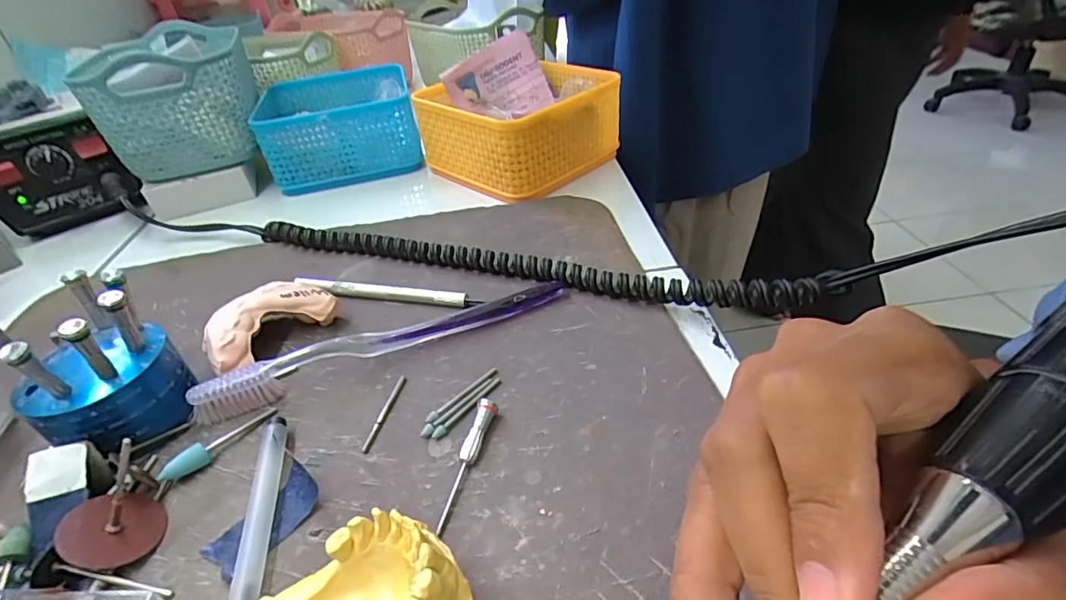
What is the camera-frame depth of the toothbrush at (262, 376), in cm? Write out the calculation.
Opposite edges: (195, 416), (561, 283)
Actual size across the view ≈ 19.8 cm
Size in the image = √((561 - 195)² + (416 - 283)²) = 389 px
Focal length ≈ 530 px
Depth = focal length × actual size / size in the image = 530 × 19.8 / 389 = 27.0 cm
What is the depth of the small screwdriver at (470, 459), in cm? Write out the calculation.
Opposite edges: (491, 400), (437, 537)
Actual size across the view ≈ 5.9 cm
Size in the image = √((491 - 437)² + (537 - 400)²) = 147 px
Depth = focal length × actual size / size in the image = 530 × 5.9 / 147 = 21.3 cm
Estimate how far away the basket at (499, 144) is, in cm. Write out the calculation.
Opposite edges: (424, 154), (619, 112)
Actual size across the view ≈ 16.9 cm
Size in the image = √((619 - 424)² + (154 - 112)²) = 199 px
Depth = focal length × actual size / size in the image = 530 × 16.9 / 199 = 45.0 cm
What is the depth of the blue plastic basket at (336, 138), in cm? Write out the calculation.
Opposite edges: (257, 146), (414, 114)
Actual size across the view ≈ 14.9 cm
Size in the image = √((414 - 257)² + (146 - 114)²) = 160 px
Depth = focal length × actual size / size in the image = 530 × 14.9 / 160 = 49.4 cm
